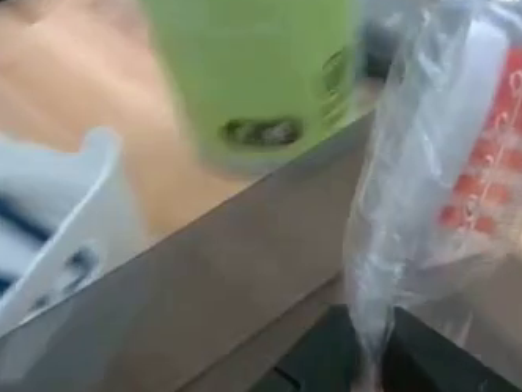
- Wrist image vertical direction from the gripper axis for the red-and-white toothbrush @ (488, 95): up
